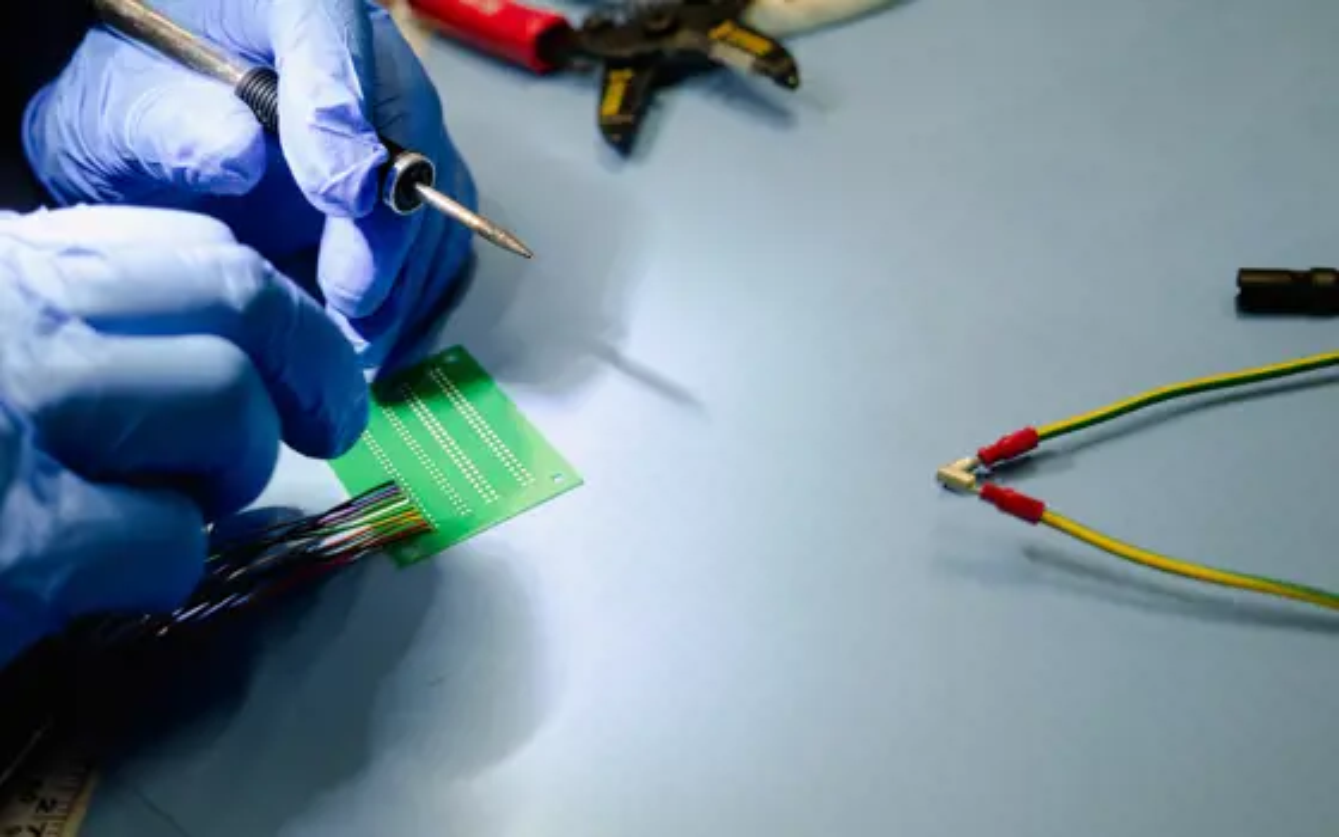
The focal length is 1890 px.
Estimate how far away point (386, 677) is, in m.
0.44
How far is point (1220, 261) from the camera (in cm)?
50.6
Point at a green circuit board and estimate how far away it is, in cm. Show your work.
Pixel: (453, 453)
Edge pixels: (369, 422), (572, 489)
Span in pixels = √((572 − 369)² + (489 − 422)²) = 214 px
Real span ≈ 5.5 cm
Distance from the camera = focal length × real span / span in pixels = 1890 × 5.5 / 214 = 48.6 cm
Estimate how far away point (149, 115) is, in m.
0.51
